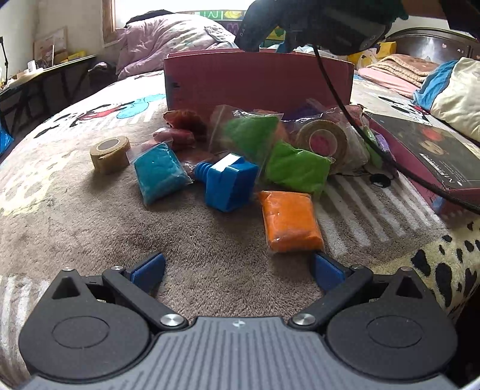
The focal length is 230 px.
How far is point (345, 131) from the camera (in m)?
0.214
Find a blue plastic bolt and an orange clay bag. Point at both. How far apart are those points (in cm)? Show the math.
Blue plastic bolt: at (227, 181), depth ≈ 15.9 cm
Orange clay bag: at (289, 222), depth ≈ 14.4 cm
Difference in the image plane ≈ 4.9 cm
Depth difference = 15.9 - 14.4 = 1.5 cm
Total distance = √(difference in the image plane² + depth difference²) = √(4.9² + 1.5²) = 5.1 cm
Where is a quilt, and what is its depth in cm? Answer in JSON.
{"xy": [168, 39], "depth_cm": 96.5}
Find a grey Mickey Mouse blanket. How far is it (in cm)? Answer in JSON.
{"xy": [89, 225], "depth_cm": 15.4}
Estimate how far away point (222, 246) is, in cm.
14.7
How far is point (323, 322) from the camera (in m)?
0.059
